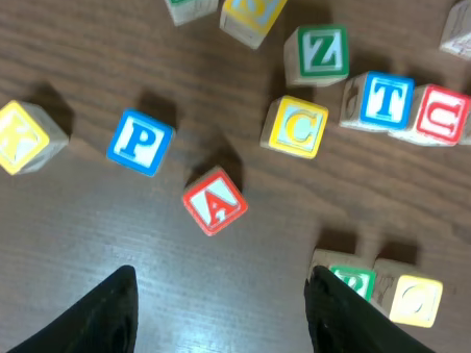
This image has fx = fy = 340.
[request] Looking at this photo, which side of the block @ (23,139) holds the yellow-faced cube @ (407,294), left or right?
A) left
B) right
[reply] B)
[request] From the camera's view, can you rule out the yellow-faced cube @ (407,294) being to the left of the block @ (23,139)?
A) yes
B) no
[reply] A)
